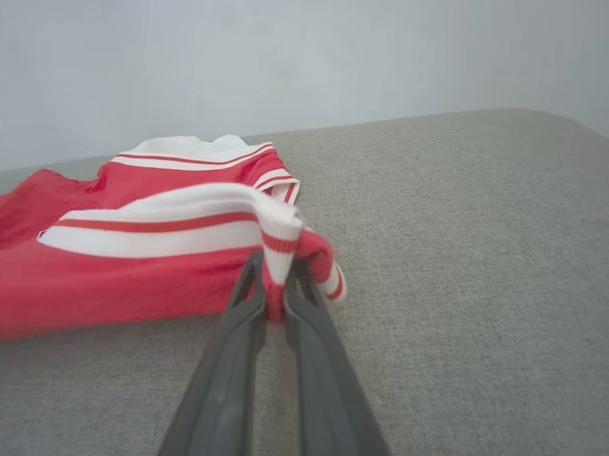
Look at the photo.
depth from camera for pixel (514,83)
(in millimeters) 494 millimeters from the camera.
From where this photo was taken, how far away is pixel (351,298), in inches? Its depth is about 6.4 inches.
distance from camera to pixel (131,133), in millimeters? The depth is 533 millimeters.
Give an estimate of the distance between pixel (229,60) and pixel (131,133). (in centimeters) 21.1 centimeters
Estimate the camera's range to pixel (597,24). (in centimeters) Approximately 44.8 centimeters.
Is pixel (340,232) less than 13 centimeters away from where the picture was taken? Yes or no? No
